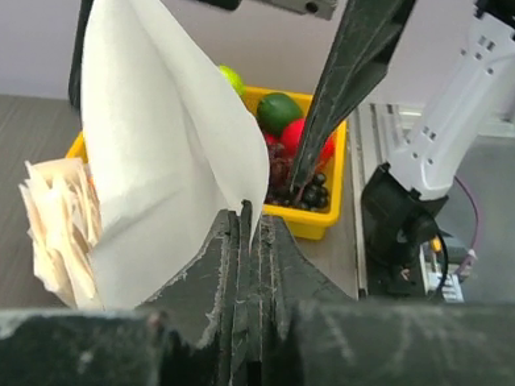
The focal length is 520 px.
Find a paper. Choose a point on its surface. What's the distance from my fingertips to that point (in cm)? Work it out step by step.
Where the fingertips would meet: pixel (251, 224), depth ≈ 14.9 cm
Paper: pixel (175, 145), depth ≈ 16.0 cm
Ahead = object depth − fingertip depth = 16.0 − 14.9 = 1.1 cm
Right of the fingertips ≈ -2.4 cm
Down from the fingertips ≈ -2.3 cm
Total distance = √(ahead² + right² + down²) = √(1.1² + (-2.4)² + (-2.3)²) = 3.5 cm
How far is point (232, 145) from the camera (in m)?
0.15
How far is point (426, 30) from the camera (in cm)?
80.4
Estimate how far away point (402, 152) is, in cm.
55.9
